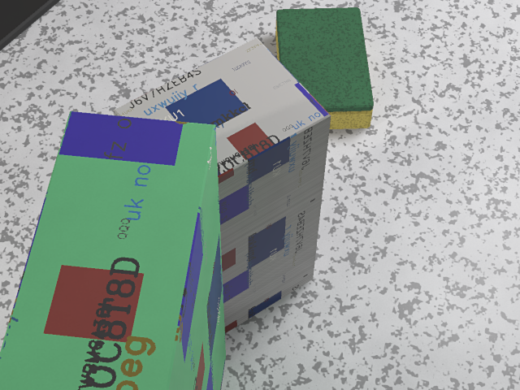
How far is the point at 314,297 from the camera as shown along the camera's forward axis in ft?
1.969

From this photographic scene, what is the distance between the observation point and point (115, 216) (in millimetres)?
369

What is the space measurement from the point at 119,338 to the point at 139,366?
0.013 m

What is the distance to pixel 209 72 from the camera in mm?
488

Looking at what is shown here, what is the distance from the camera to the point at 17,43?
0.719m

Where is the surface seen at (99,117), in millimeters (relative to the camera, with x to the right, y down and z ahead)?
(-66, -32, 396)

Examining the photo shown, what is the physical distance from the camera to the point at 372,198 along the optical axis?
0.643 m

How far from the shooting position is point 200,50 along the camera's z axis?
2.351 ft

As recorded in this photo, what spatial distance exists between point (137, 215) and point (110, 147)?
0.035 metres

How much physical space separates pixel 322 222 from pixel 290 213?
112 mm

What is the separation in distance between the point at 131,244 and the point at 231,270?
173 mm

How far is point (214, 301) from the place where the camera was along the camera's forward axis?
46.6 centimetres

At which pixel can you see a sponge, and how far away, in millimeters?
[328,61], 677 millimeters

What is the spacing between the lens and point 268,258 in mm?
547

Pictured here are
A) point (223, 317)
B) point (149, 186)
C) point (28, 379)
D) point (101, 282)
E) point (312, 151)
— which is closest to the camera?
point (28, 379)

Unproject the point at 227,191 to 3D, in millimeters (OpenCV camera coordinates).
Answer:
(-16, -2, 465)

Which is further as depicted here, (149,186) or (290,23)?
(290,23)

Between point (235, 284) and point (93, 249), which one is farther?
point (235, 284)
